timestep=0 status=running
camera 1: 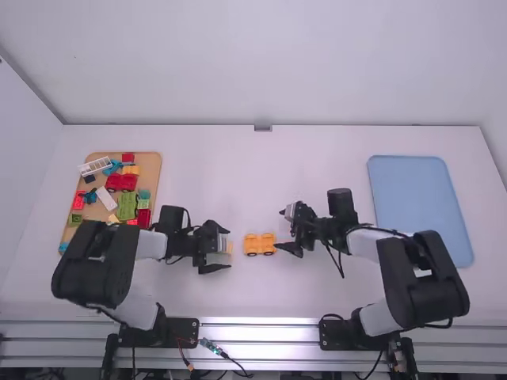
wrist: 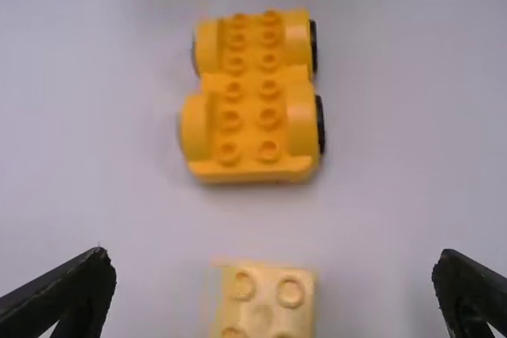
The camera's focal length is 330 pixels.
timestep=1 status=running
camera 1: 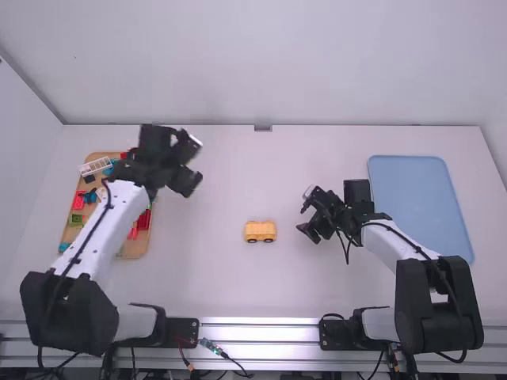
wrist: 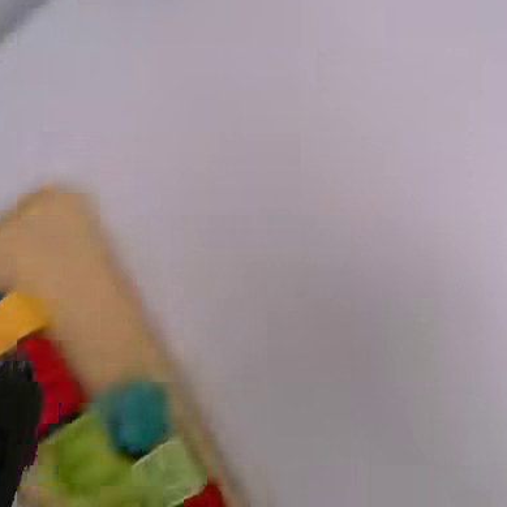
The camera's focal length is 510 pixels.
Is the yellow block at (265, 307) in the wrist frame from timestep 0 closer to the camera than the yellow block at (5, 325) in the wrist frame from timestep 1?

Yes

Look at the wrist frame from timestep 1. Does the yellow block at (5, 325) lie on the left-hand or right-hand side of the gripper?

Left

